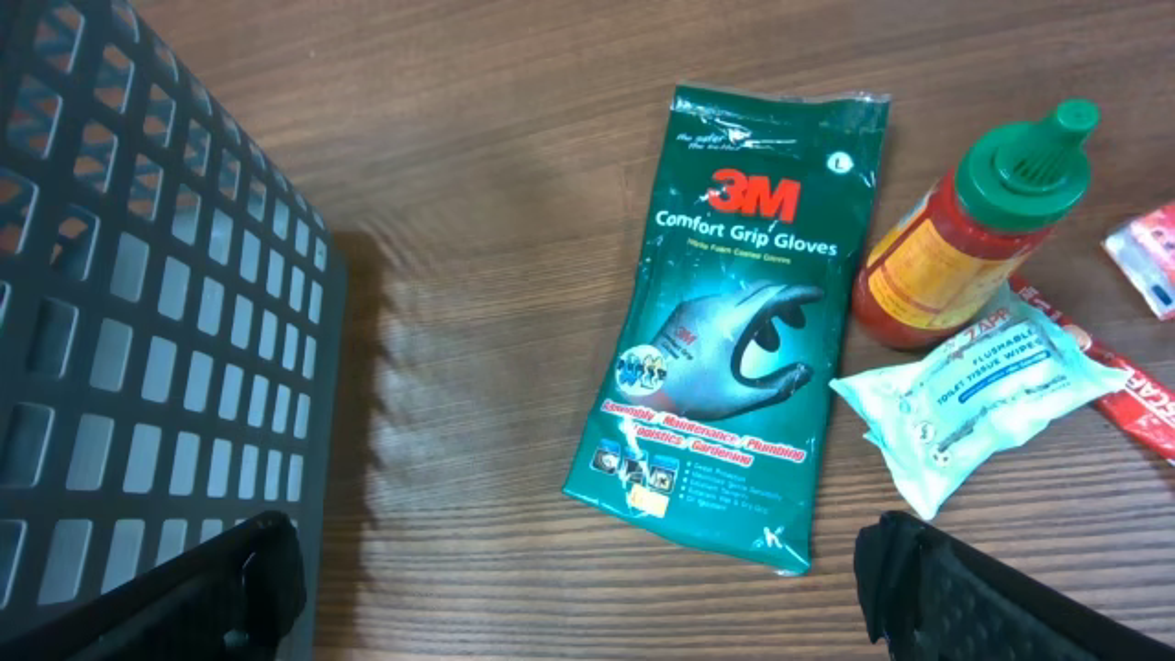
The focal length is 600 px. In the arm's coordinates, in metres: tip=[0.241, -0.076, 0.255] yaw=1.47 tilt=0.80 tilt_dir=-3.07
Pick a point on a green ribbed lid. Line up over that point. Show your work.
Green ribbed lid: pixel (1021, 177)
Spot straight below the gripper: (668, 539)
Gap right in the image ~ 0.138 m
Gap up in the image ~ 0.124 m
Image right, in the arm's axes = (cos(yaw), sin(yaw)) = (cos(1.47), sin(1.47)) = (0.101, 0.995)
Image up, in the arm's axes = (-sin(yaw), cos(yaw)) = (-0.995, 0.101)
Move = gap right * image right + gap up * image up = 0.138 * (0.101, 0.995) + 0.124 * (-0.995, 0.101) = (-0.109, 0.150) m
Target = tip + move = (0.241, -0.076) + (-0.109, 0.150) = (0.132, 0.074) m
Distance to move = sqrt((-0.109)**2 + 0.150**2) = 0.185 m
Lined up already (within 0.02 m)? 0.185 >= 0.02, so no
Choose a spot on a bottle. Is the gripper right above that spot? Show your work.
Bottle: pixel (984, 217)
Spot straight below the gripper: (668, 539)
Gap right in the image ~ 0.131 m
Gap up in the image ~ 0.116 m
Image right, in the arm's axes = (cos(yaw), sin(yaw)) = (cos(1.47), sin(1.47)) = (0.101, 0.995)
Image up, in the arm's axes = (-sin(yaw), cos(yaw)) = (-0.995, 0.101)
Move = gap right * image right + gap up * image up = 0.131 * (0.101, 0.995) + 0.116 * (-0.995, 0.101) = (-0.102, 0.142) m
Target = tip + move = (0.241, -0.076) + (-0.102, 0.142) = (0.139, 0.066) m
Distance to move = sqrt((-0.102)**2 + 0.142**2) = 0.175 m
Lined up (within 0.02 m)? 0.175 >= 0.02, so no
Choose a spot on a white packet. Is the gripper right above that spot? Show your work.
White packet: pixel (951, 406)
Spot straight below the gripper: (668, 539)
Gap right in the image ~ 0.148 m
Gap up in the image ~ 0.064 m
Image right, in the arm's axes = (cos(yaw), sin(yaw)) = (cos(1.47), sin(1.47)) = (0.101, 0.995)
Image up, in the arm's axes = (-sin(yaw), cos(yaw)) = (-0.995, 0.101)
Move = gap right * image right + gap up * image up = 0.148 * (0.101, 0.995) + 0.064 * (-0.995, 0.101) = (-0.049, 0.154) m
Target = tip + move = (0.241, -0.076) + (-0.049, 0.154) = (0.192, 0.078) m
Distance to move = sqrt((-0.049)**2 + 0.154**2) = 0.162 m
Lined up (within 0.02 m)? 0.162 >= 0.02, so no
